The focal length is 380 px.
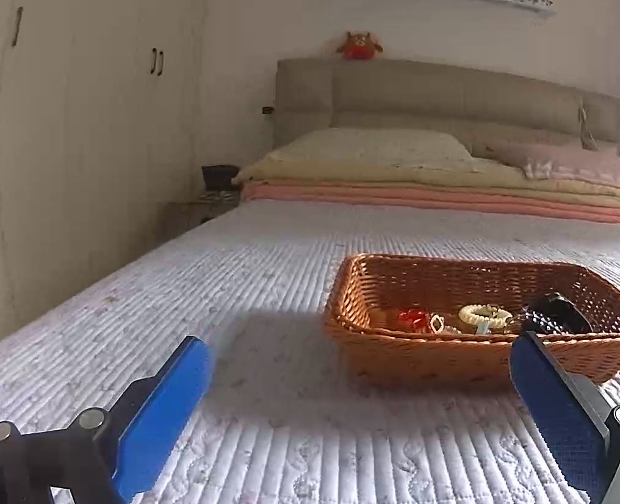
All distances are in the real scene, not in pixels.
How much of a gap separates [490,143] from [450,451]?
161.5 centimetres

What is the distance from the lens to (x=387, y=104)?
5.434 feet

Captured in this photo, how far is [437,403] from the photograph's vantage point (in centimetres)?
25.5

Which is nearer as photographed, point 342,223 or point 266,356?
point 266,356

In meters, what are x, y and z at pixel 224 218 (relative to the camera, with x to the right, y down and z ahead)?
(-0.212, -0.080, 0.915)

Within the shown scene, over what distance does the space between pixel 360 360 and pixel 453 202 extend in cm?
100.6

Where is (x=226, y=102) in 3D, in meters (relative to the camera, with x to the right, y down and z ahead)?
(-0.486, -0.824, 1.960)

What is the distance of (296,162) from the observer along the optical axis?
1.233 m

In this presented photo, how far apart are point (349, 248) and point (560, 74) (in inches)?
72.98

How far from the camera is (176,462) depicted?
7.78 inches

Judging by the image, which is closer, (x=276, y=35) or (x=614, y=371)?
(x=614, y=371)

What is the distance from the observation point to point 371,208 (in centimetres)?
109.8

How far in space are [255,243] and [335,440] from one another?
19.82 inches

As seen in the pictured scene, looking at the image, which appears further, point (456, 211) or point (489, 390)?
point (456, 211)

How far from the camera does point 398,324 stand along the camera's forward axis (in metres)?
0.355

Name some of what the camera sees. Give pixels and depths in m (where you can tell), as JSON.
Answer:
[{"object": "brown wicker basket", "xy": [373, 282], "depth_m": 0.404}, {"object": "cream beaded bracelet", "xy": [484, 315]}, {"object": "white quilted bedspread", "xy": [301, 472], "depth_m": 0.198}, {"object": "black bracelet", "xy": [557, 313]}]

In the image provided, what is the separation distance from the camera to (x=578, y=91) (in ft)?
4.841

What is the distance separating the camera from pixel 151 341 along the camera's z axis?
338mm
